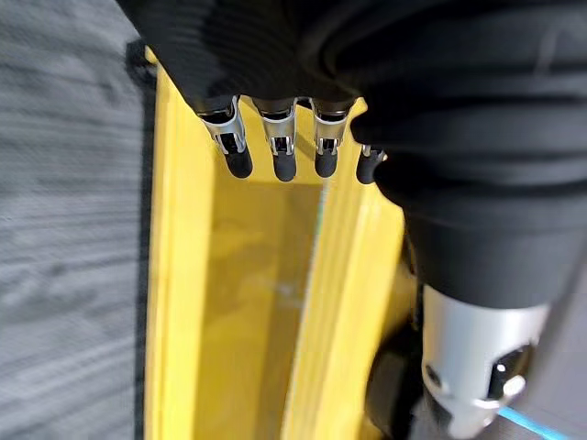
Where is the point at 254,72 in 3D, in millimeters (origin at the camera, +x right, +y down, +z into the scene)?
(-13, -47, 83)

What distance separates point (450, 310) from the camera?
72 mm

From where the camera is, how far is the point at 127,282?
24.02 inches

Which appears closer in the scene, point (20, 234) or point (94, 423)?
point (20, 234)

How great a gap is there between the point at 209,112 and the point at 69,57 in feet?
1.665

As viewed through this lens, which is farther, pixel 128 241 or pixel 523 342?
pixel 128 241

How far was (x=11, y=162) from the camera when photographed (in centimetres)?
43.0

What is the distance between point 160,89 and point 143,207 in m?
0.270

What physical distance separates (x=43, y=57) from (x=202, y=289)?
427mm

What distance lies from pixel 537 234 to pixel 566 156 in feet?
0.047

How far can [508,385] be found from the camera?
0.080 metres

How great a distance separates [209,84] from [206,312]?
54.0 cm

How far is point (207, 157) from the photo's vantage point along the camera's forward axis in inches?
18.06

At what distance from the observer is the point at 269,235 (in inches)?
24.85

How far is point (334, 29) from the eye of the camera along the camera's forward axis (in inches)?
2.20

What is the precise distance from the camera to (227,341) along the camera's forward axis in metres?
0.644

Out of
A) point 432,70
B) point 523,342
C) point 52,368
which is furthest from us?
point 52,368

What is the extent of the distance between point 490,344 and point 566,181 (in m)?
0.042

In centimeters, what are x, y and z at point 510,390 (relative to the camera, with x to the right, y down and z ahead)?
(6.0, 4.4, 8.2)

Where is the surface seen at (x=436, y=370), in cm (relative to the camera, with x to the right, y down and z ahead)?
(4.2, 4.1, 8.8)

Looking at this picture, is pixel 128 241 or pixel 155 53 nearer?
pixel 155 53

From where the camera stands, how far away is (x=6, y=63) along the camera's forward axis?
0.390 m

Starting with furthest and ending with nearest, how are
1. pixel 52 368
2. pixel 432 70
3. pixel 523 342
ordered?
pixel 52 368 > pixel 523 342 > pixel 432 70
